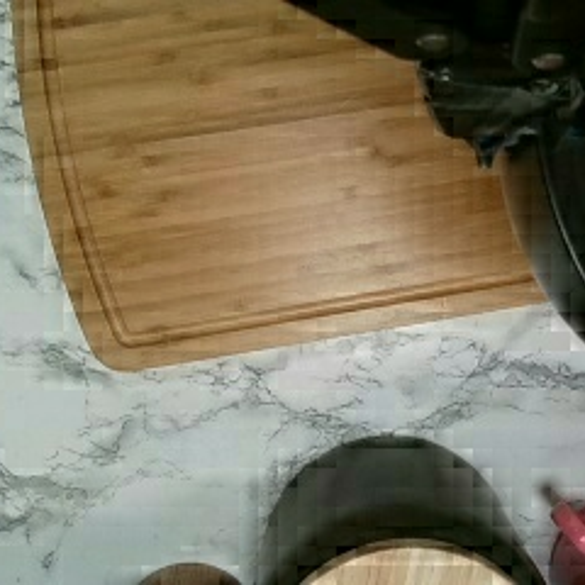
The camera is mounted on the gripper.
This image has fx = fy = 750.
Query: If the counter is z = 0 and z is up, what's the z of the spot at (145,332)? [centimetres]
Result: 2.0 cm.
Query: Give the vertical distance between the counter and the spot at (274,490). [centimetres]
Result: 0.0 cm.
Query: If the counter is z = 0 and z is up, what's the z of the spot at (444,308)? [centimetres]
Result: 1.8 cm.
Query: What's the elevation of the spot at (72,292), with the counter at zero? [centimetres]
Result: 1.9 cm.
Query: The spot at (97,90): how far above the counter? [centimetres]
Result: 1.6 cm.
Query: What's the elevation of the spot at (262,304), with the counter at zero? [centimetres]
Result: 2.0 cm.
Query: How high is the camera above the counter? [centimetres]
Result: 48.2 cm.
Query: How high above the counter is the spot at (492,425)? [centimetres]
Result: 0.0 cm.
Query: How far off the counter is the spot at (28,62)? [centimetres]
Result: 1.6 cm.
